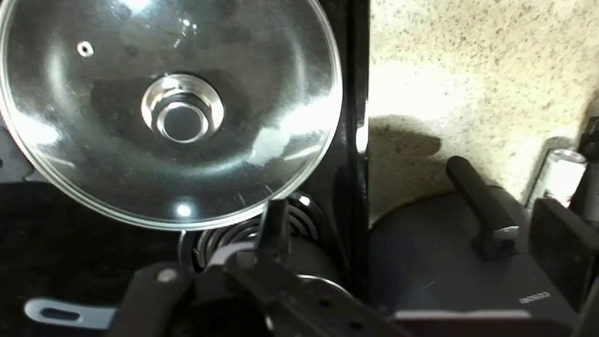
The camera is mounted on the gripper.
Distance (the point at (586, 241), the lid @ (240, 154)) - 34.7 cm
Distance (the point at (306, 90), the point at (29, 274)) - 38.5 cm
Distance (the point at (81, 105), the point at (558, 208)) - 37.2 cm
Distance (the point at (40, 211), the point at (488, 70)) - 55.1 cm
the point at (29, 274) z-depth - 53.1 cm
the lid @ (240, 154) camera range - 44.0 cm
